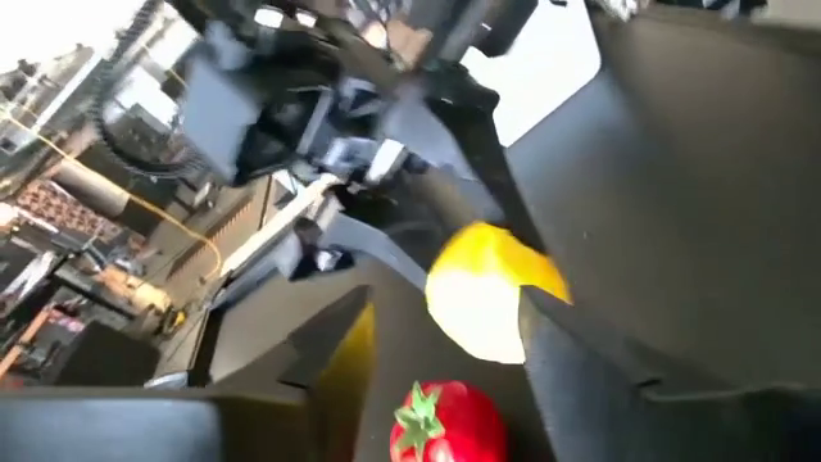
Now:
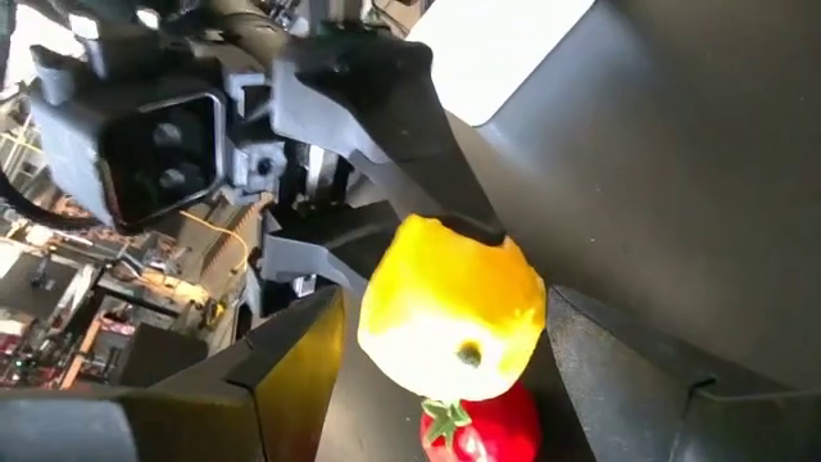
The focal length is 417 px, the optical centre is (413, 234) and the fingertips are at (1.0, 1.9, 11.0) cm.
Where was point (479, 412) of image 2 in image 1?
[454, 423]
